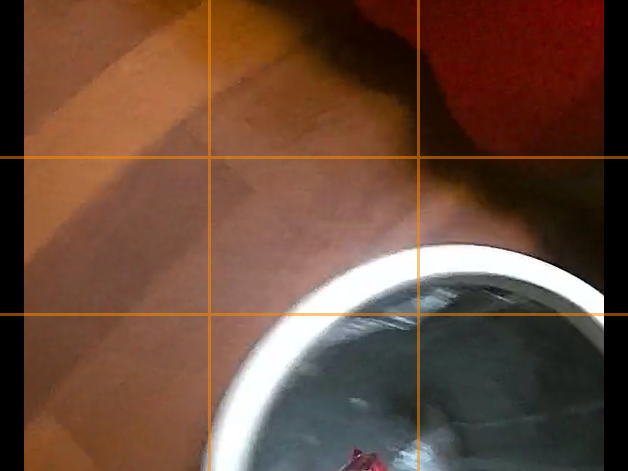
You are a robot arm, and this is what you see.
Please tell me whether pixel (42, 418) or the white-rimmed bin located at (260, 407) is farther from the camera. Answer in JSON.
{"result": "pixel (42, 418)"}
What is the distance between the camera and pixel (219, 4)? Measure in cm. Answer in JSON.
{"result_cm": 64.6}
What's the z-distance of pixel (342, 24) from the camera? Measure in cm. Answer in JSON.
{"result_cm": 64.5}
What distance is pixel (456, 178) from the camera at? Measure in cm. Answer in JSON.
{"result_cm": 58.3}
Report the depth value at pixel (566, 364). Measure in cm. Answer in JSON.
{"result_cm": 28.3}
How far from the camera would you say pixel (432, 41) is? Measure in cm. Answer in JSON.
{"result_cm": 51.4}
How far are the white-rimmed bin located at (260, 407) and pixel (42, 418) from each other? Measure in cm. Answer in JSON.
{"result_cm": 35.8}
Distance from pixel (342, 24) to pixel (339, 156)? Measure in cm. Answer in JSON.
{"result_cm": 18.8}
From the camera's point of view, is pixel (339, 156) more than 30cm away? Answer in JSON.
{"result": true}
